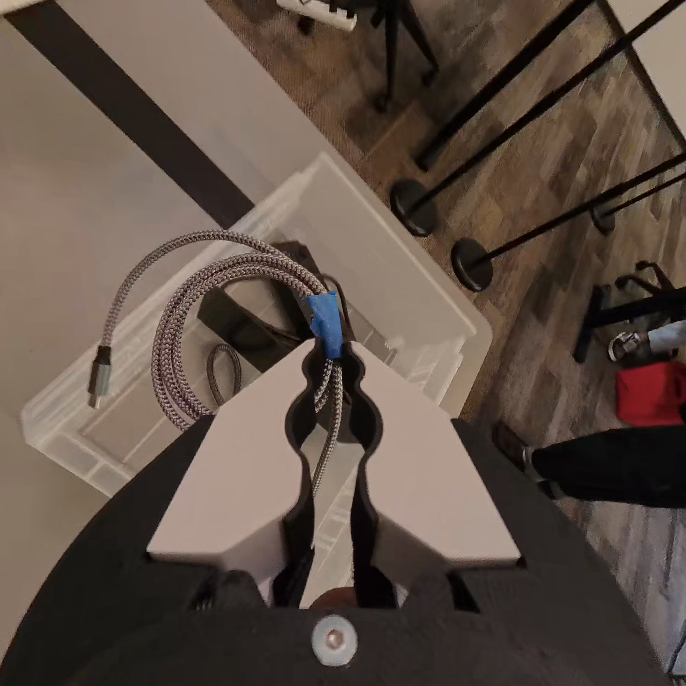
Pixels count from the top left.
[request] Looking at this photo, what's the depth of the spot at pixel x=354, y=347?
[reply] 0.4 feet
[request] Is the spot at pixel x=50, y=228 at a shallower depth than the spot at pixel x=671, y=57?
[reply] Yes
[request] Camera-to-spot at pixel x=642, y=156 range?
[reply] 10.4 feet
[request] Is the camera closer to the spot at pixel x=654, y=593 than to the spot at pixel x=362, y=177?
[reply] No
[request] what's the real distance the spot at pixel x=642, y=156 to the spot at pixel x=671, y=57
[reply] 2.8 feet
[request] Is the gap between the camera and the spot at pixel x=291, y=387 smaller than 0.2 feet?
[reply] No
[request] Let me check the distance from the spot at pixel x=50, y=228 to the spot at pixel x=291, y=387.
[reply] 1.0 feet
